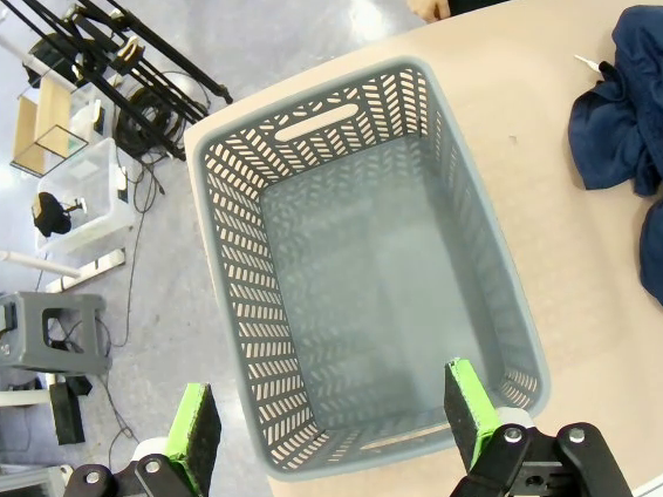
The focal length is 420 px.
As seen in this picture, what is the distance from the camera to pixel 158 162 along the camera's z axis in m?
1.660

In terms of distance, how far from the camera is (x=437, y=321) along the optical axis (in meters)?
0.403

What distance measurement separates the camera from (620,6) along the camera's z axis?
1.355 feet

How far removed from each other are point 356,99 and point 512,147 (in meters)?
0.181

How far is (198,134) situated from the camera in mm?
531

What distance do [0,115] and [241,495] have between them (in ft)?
10.055

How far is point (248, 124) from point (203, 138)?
4.5cm

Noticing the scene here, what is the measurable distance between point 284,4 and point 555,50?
155.8cm

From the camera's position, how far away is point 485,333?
0.389m

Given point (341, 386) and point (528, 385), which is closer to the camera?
point (528, 385)

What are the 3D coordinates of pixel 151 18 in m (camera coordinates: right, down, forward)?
(-0.965, -1.235, 1.899)

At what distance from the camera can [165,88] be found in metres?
1.118

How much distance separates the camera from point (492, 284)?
0.341 m

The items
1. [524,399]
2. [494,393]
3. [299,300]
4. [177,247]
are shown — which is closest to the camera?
[524,399]

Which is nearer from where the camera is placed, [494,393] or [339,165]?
[494,393]

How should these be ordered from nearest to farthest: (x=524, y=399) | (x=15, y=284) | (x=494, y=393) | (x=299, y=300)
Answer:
(x=524, y=399), (x=494, y=393), (x=299, y=300), (x=15, y=284)

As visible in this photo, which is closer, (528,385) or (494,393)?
(528,385)

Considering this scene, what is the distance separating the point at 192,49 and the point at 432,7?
1.437 meters

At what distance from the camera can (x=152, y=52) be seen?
182.0 cm

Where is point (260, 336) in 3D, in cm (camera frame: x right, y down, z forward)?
(-6.3, 7.9, 36.9)

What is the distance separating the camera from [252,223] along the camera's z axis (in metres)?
0.438

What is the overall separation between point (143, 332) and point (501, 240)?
5.057ft

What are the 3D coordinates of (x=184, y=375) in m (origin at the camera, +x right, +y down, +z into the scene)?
(-0.536, 0.460, 1.433)
